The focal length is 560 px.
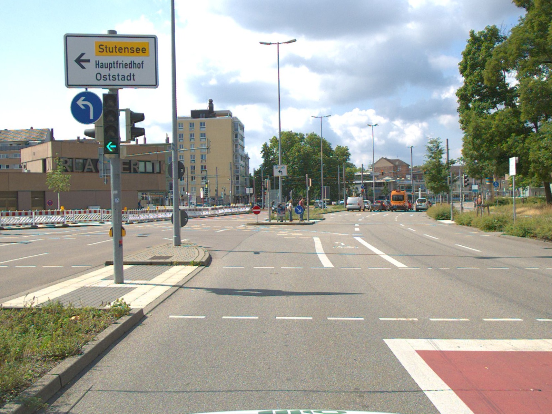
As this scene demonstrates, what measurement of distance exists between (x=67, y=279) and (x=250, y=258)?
5.79 m

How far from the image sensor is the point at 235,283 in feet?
35.7

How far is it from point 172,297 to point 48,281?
332 centimetres

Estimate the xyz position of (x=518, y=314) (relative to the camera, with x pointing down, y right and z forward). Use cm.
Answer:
(144, 339, 782)

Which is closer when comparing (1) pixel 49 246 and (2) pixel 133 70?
(2) pixel 133 70

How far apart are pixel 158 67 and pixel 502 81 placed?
4599 centimetres

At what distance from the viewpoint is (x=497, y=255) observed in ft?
53.3

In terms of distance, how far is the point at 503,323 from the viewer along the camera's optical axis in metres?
7.20

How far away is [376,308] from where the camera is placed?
817 centimetres

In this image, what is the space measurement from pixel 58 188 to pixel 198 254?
4428 cm

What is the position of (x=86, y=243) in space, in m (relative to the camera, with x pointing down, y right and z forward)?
(1.33, -7.20, 21.07)

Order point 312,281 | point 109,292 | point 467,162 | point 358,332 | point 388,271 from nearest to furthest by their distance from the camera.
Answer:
point 358,332 < point 109,292 < point 312,281 < point 388,271 < point 467,162

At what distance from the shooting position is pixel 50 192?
54.9 meters

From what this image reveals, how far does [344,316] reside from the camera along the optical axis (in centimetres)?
770

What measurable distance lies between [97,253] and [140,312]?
10703 mm

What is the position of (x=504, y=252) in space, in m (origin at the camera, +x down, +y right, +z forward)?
(1.34, 7.07, 17.32)

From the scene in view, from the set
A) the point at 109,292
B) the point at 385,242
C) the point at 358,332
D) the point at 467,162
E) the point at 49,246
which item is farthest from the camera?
the point at 467,162

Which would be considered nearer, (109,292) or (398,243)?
(109,292)

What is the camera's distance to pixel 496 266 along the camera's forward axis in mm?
13448

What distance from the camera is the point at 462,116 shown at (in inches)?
1953

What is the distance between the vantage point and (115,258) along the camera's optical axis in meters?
15.6

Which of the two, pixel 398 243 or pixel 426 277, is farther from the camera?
pixel 398 243

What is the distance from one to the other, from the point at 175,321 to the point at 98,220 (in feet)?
133
